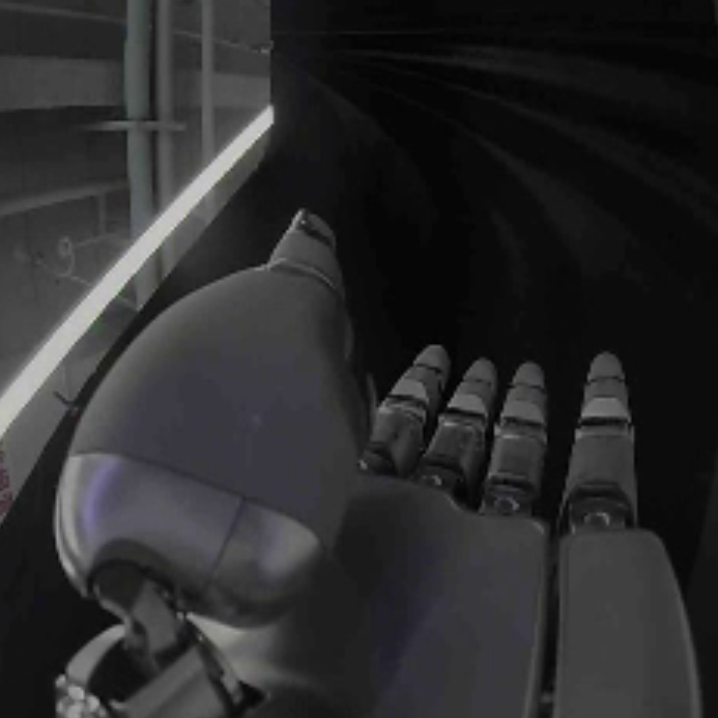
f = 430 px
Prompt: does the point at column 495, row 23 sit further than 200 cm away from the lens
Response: Nope.

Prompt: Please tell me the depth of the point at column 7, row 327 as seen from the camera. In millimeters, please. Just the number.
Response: 1951

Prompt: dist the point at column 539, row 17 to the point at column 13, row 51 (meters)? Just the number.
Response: 2.329

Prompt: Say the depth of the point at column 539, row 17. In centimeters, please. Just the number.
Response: 95.2

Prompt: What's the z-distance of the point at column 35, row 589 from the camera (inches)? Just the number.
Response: 25.2

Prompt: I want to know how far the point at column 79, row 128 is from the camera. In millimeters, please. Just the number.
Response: 1911

